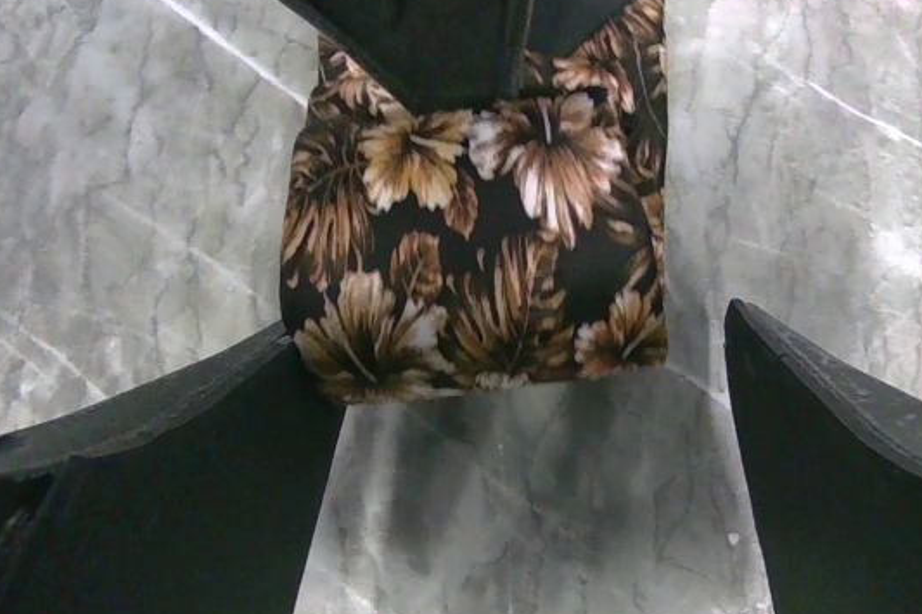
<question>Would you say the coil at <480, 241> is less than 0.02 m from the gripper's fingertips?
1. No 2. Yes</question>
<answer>1</answer>
